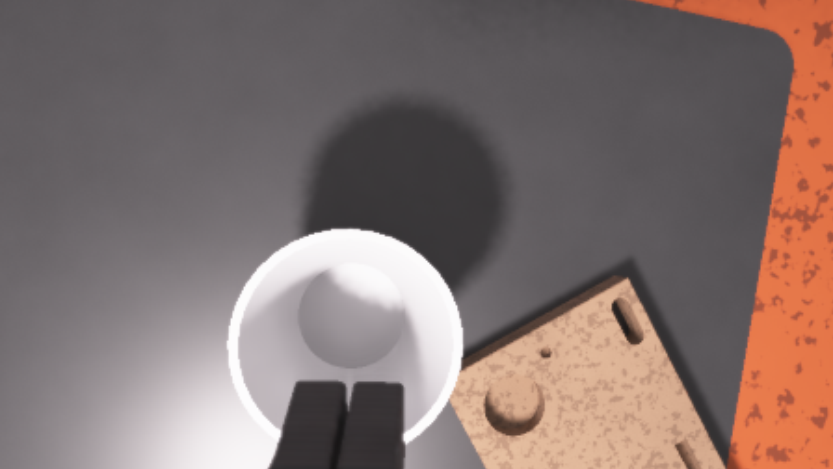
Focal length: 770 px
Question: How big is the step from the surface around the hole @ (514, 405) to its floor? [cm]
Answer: 1.3

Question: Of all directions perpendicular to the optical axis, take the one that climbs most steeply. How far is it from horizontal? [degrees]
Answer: 4

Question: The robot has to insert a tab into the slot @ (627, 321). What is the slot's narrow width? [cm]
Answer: 0.9

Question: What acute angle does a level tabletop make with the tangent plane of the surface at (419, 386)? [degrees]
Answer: 83

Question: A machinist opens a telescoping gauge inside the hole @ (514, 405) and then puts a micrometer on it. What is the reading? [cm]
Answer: 2.7

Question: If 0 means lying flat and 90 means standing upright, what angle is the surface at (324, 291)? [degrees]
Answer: 0

